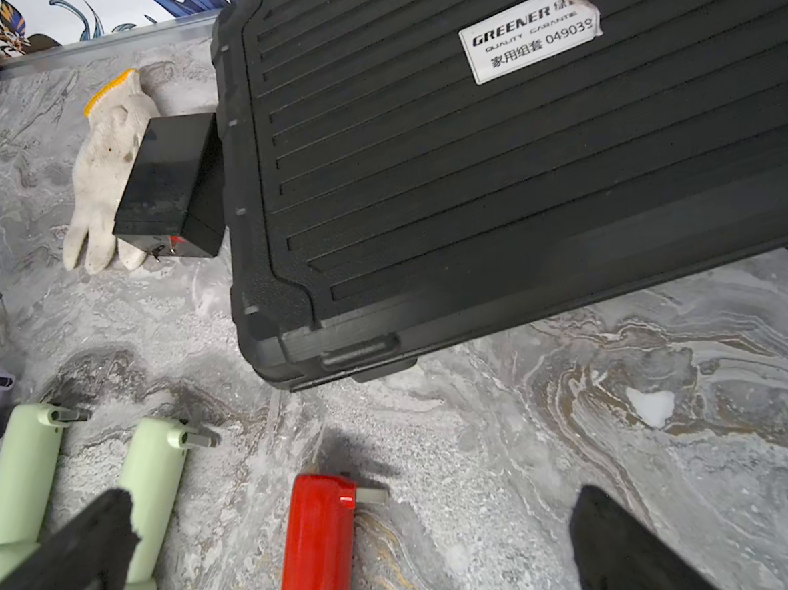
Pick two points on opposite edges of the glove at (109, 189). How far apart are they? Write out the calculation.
True size ≈ 19.6 cm
Edge pixels: (102, 269), (121, 76)
Size in pixels = √((121 − 102)² + (269 − 76)²) = 194 px
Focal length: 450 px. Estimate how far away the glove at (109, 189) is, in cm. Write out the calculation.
Distance from the camera = focal length × true size ÷ size in pixels = 450 × 19.6 ÷ 194 = 45.5 cm
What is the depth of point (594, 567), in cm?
9.0
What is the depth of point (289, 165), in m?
0.27
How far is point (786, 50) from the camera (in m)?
0.20
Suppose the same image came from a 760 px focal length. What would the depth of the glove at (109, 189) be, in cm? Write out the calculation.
Distance from the camera = focal length × true size ÷ size in pixels = 760 × 19.6 ÷ 194 = 76.8 cm
